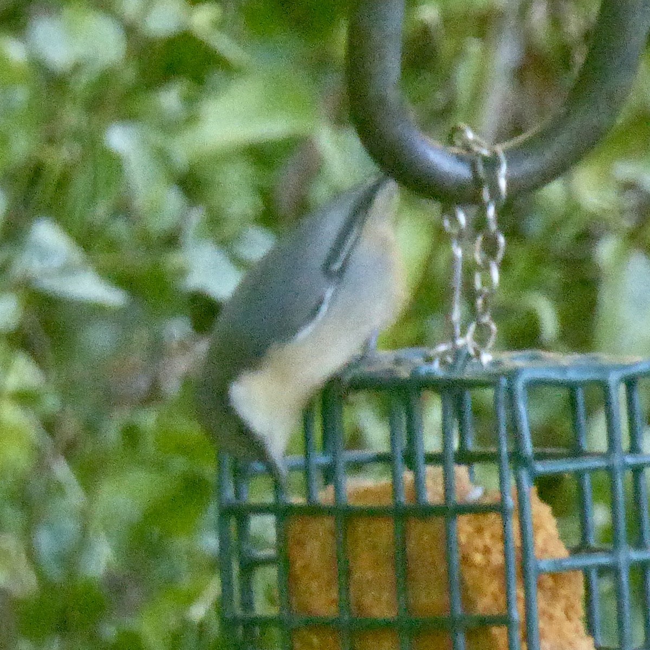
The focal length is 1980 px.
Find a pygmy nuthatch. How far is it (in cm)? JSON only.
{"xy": [301, 323], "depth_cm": 62.0}
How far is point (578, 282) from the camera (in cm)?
102.4
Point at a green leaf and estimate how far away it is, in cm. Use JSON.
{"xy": [249, 115], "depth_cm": 81.9}
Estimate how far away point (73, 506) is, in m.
0.890
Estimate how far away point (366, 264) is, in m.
0.642
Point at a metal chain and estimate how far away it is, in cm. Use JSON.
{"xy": [481, 253], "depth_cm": 64.1}
